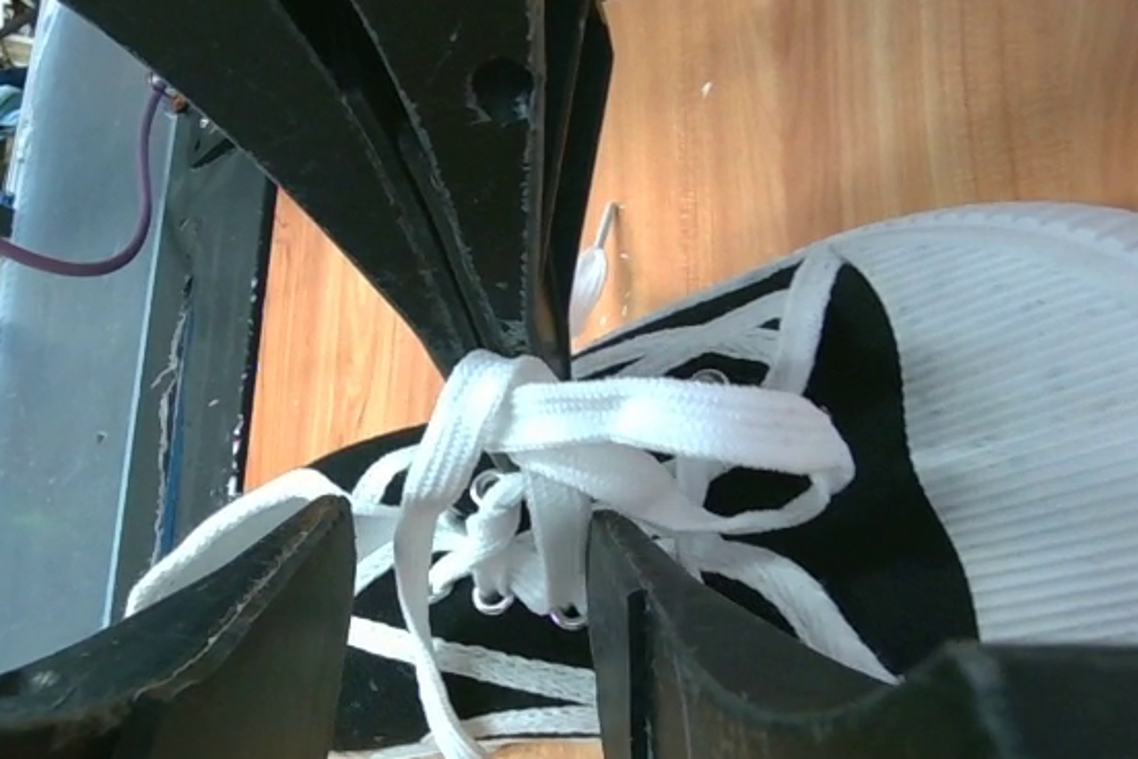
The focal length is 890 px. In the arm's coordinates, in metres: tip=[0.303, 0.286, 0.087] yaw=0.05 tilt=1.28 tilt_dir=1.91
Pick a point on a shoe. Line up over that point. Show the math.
Shoe: pixel (1005, 425)
Where the gripper would land: (467, 523)
Offset right in the image ≈ 0.076 m
Offset up in the image ≈ 0.008 m
Image right, in the arm's axes = (cos(yaw), sin(yaw)) = (cos(0.05), sin(0.05)) = (0.999, 0.050)
Image up, in the arm's axes = (-sin(yaw), cos(yaw)) = (-0.050, 0.999)
Move = offset right × image right + offset up × image up = 0.076 × (0.999, 0.050) + 0.008 × (-0.050, 0.999) = (0.076, 0.012) m
Goal = tip + move = (0.303, 0.286) + (0.076, 0.012) = (0.379, 0.298) m
Length of the move = √(0.076² + 0.012²) = 0.077 m
Lined up before the move (within 0.02 m)? 0.077 ≥ 0.02, so no
